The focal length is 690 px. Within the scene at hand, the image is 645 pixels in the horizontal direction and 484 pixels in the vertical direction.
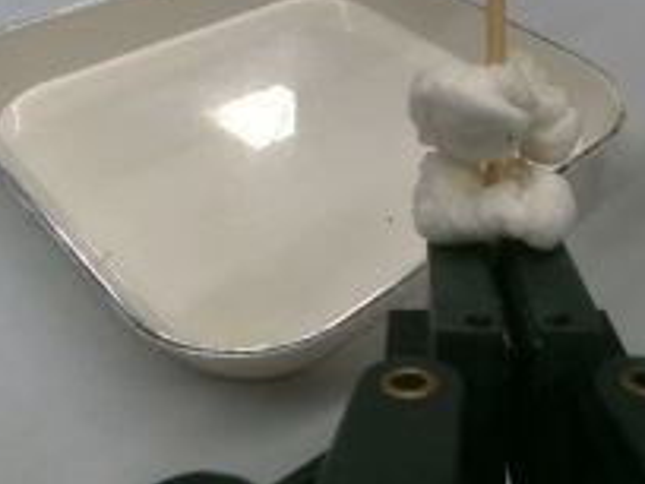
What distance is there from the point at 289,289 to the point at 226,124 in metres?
0.067

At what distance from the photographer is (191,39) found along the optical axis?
9.59 inches

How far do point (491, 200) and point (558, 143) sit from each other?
1.1cm

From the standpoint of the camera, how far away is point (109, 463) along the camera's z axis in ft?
0.446

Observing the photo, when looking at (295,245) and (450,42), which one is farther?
(450,42)

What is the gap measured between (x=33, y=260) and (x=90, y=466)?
0.059 meters

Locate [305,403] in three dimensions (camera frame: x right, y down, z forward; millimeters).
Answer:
(-3, 33, 143)

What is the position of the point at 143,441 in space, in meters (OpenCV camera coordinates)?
(-0.034, 0.038, 0.139)

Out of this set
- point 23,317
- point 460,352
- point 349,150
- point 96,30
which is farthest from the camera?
point 96,30

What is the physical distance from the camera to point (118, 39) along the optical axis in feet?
0.764

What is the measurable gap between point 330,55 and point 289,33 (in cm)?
2.1

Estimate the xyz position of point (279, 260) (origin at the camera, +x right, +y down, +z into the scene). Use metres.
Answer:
(-0.010, 0.005, 0.169)

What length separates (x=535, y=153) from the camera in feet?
0.261

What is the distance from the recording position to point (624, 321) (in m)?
0.154

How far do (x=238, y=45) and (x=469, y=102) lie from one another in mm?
176

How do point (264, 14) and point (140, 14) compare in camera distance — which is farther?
point (264, 14)

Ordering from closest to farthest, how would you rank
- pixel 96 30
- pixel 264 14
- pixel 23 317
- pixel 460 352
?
pixel 460 352
pixel 23 317
pixel 96 30
pixel 264 14

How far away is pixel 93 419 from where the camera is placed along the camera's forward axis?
143mm

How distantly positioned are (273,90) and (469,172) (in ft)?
0.489

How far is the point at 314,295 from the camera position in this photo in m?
0.160

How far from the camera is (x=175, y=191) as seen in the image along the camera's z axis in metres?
0.187

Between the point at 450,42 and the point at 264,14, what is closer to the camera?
the point at 450,42

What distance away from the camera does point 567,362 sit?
0.066 meters
